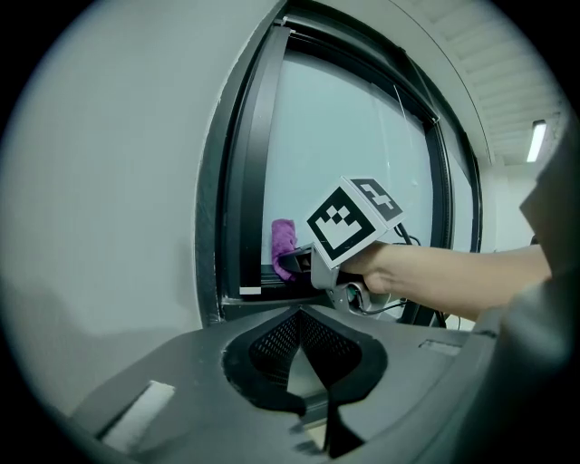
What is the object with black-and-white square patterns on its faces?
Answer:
It is a cube covered in fiducial markers.
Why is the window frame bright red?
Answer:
It isn't red; the frame is black.
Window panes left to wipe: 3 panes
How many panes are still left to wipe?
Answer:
3 panes
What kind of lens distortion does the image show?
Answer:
Fisheye distortion with dark corners.
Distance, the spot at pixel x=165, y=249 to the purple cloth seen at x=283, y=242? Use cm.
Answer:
roughly 18.8 cm
